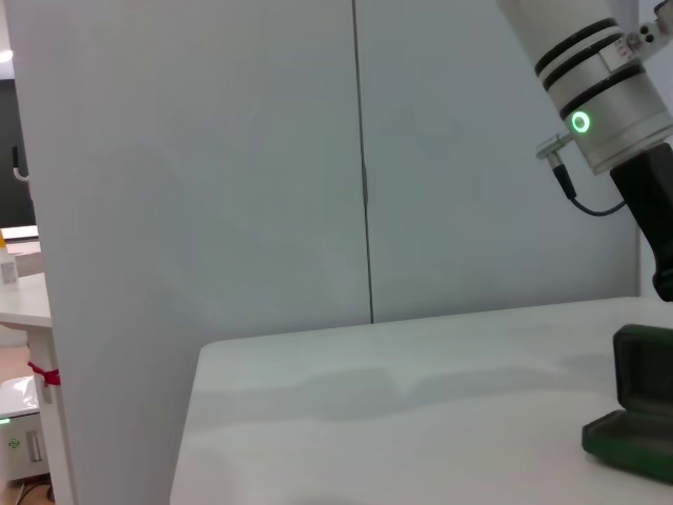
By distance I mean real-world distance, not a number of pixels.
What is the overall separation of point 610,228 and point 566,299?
0.114m

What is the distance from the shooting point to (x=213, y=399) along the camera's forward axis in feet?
1.961

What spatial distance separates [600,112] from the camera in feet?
1.446

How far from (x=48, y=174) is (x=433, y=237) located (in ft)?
1.552

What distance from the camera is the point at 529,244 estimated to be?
86.9cm

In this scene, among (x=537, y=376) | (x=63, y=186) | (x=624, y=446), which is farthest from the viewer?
(x=63, y=186)

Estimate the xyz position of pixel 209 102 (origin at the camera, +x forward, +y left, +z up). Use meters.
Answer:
(0.754, 0.158, 0.179)

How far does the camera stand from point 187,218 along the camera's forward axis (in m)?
0.773

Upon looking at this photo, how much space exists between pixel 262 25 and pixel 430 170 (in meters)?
0.272

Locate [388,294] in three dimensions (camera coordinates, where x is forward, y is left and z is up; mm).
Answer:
(841, -60, -53)

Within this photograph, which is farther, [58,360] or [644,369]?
[58,360]

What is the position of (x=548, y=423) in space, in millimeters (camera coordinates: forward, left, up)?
(520, -166, -137)

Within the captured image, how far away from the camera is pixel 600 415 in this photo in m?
0.532

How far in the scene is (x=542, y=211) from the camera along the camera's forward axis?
864 mm

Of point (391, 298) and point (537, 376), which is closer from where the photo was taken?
point (537, 376)

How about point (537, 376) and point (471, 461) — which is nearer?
point (471, 461)

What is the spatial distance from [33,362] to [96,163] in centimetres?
56.9

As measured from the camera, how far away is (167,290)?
30.83 inches

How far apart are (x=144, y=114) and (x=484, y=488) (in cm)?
55.4

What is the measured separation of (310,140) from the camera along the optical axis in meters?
0.785

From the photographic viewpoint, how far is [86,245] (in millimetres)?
756

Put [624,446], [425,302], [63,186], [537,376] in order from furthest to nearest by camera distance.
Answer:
[425,302]
[63,186]
[537,376]
[624,446]

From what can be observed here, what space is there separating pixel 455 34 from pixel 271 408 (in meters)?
0.511
